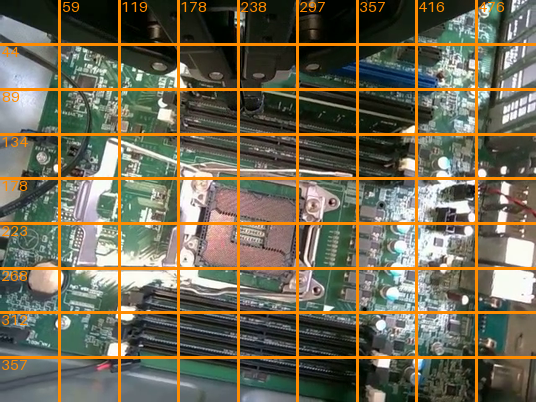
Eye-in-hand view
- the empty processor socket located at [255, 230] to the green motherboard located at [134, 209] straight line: 7.6 cm
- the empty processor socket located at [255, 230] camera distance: 20.4 cm
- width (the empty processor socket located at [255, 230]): 5.7 cm
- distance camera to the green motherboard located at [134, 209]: 20.2 cm
